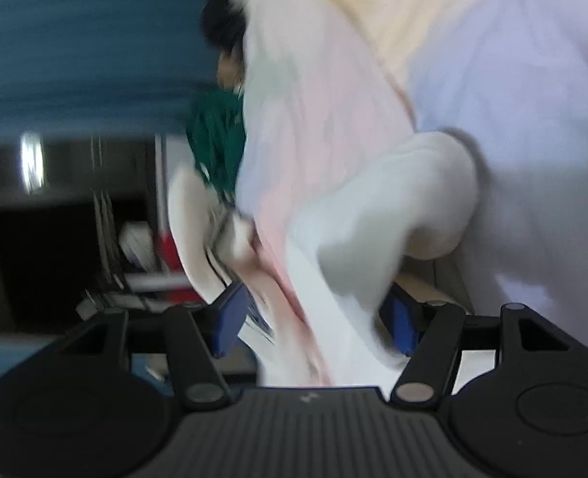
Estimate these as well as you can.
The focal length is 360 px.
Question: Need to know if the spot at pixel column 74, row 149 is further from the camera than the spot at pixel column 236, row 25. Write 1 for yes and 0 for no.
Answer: 1

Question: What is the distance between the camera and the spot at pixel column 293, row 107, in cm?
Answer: approximately 37.6 centimeters

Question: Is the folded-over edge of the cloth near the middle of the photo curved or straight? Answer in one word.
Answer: Curved

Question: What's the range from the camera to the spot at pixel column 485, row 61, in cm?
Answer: approximately 14.4 centimeters

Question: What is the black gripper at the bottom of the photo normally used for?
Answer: Grasping and holding objects

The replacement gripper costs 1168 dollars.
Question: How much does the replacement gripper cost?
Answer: The replacement gripper costs 1168 dollars.

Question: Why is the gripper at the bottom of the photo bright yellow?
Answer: The gripper isn't bright yellow; it is mostly black.

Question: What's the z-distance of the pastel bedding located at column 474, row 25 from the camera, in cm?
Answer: approximately 14.8 centimeters

